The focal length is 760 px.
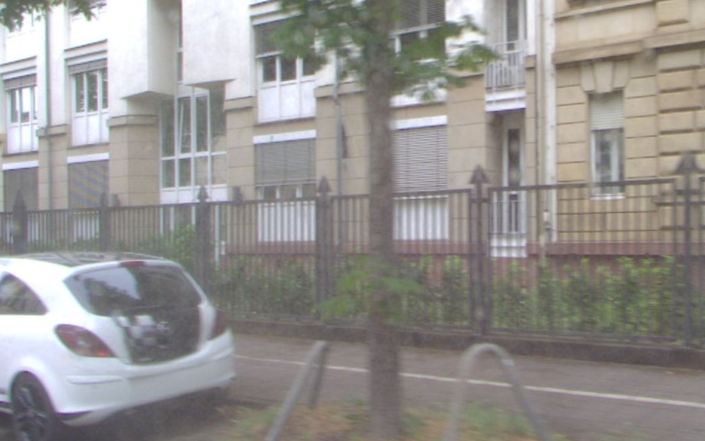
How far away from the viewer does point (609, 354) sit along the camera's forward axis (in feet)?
26.2

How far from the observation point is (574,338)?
30.2 ft

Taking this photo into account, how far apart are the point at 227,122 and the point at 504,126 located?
1021 cm

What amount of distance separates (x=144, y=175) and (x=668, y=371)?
61.3ft

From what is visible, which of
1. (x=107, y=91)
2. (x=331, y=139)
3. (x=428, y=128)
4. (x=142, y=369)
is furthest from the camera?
(x=107, y=91)

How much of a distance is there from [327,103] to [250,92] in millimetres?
2658

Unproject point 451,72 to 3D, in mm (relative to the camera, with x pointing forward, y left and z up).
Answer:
(4921, -652, 928)

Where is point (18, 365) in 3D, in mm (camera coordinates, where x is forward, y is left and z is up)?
(6202, 2534, -1080)

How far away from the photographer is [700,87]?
506 inches

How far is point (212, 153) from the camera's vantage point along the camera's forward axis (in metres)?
22.1

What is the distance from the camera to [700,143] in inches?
505

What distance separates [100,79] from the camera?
80.7ft

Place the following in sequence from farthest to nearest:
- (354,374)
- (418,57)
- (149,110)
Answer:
(149,110) > (354,374) > (418,57)

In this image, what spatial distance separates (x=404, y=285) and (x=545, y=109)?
36.1 ft

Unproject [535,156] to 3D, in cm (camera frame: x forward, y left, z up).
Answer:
(1507, -372, 126)

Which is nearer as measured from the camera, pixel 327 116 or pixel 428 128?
pixel 428 128

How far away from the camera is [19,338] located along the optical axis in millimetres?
6282

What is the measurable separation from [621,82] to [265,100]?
31.6ft

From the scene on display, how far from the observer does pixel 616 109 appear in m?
14.2

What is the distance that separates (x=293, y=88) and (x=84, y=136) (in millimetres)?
8940

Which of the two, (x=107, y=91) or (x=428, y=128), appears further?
(x=107, y=91)

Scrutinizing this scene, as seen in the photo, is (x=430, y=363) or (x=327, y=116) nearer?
(x=430, y=363)

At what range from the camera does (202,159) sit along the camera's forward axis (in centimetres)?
2429
